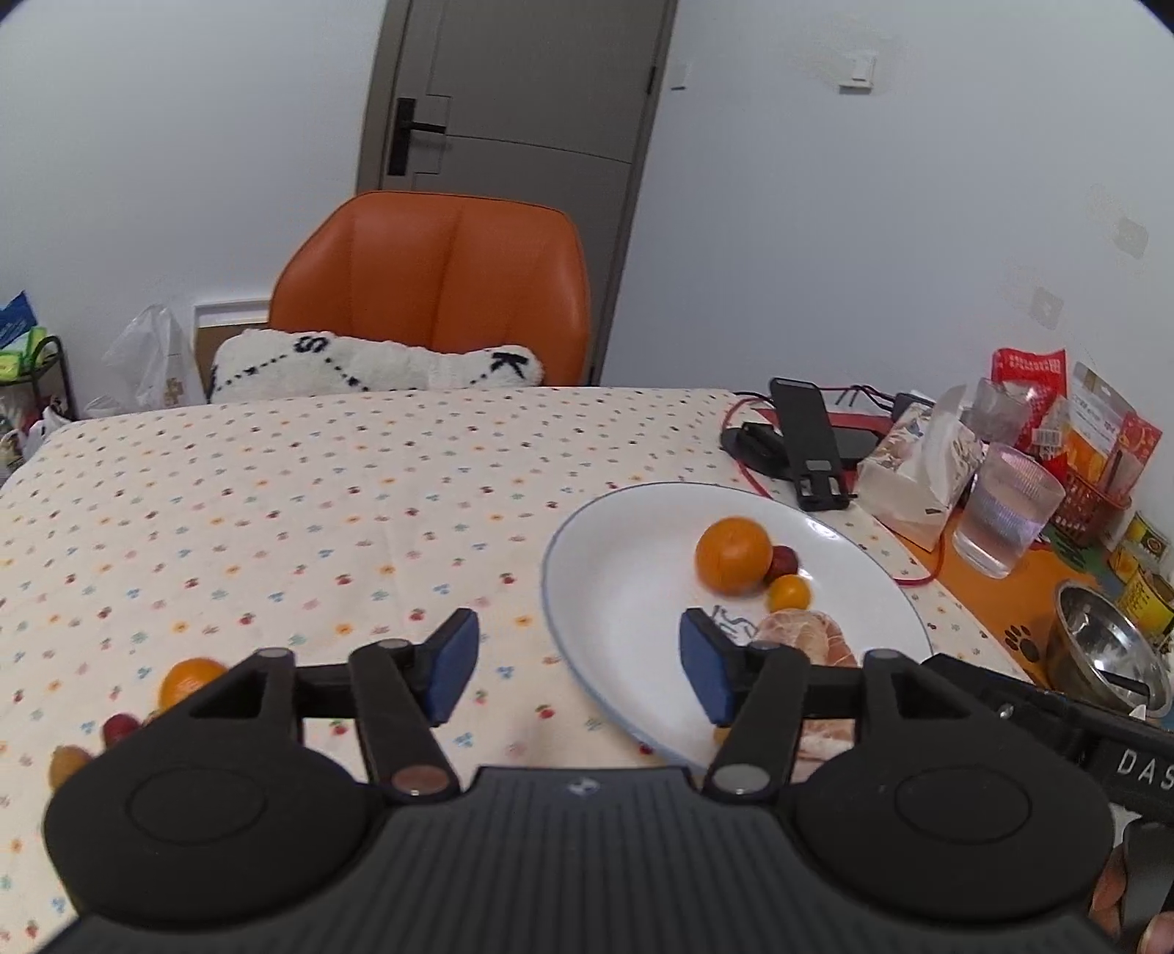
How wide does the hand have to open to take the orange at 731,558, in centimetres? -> 4.1 cm
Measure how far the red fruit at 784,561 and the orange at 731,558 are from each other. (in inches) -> 1.6 in
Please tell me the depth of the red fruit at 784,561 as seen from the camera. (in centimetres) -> 29.8 cm
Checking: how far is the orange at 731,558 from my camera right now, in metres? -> 0.281 m
